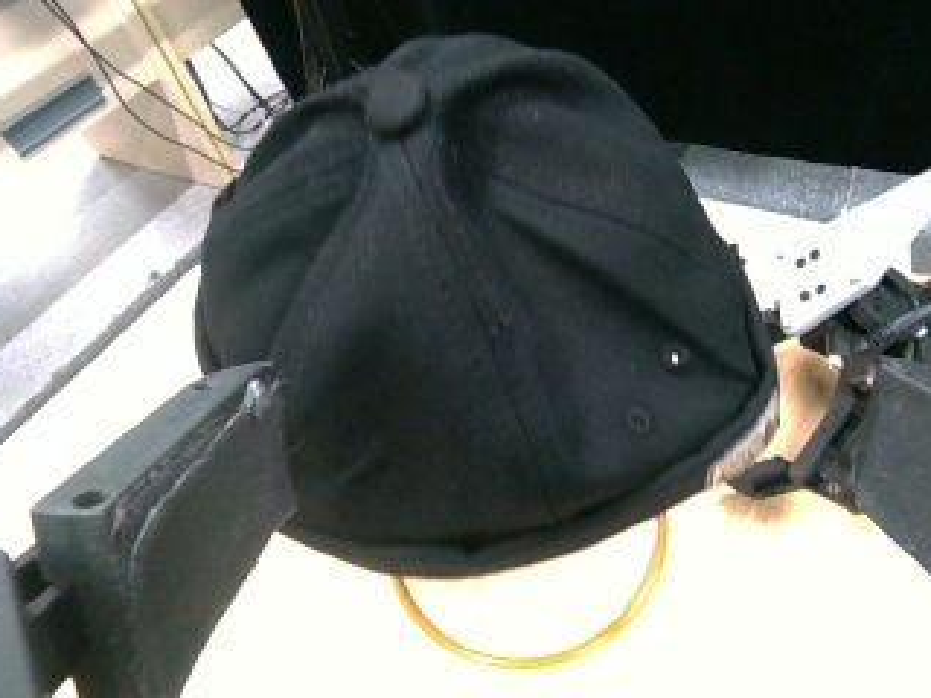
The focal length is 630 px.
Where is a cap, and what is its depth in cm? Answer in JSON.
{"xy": [475, 277], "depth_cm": 14.8}
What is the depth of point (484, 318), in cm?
15.0
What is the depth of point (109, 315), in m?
1.41
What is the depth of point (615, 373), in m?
0.17
